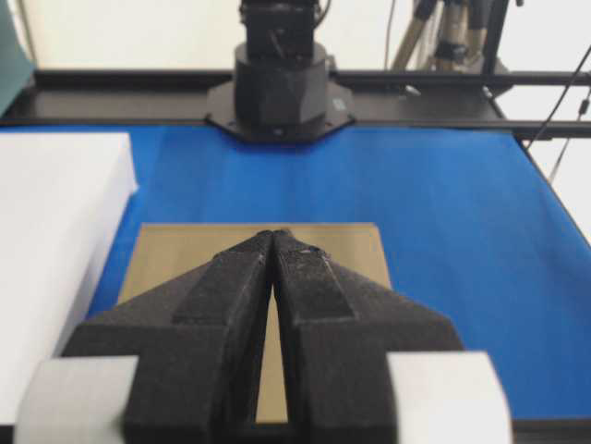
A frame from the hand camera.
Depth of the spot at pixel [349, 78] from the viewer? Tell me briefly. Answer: Seen from the camera, the spot at pixel [349, 78] lies at a depth of 81.1 cm.
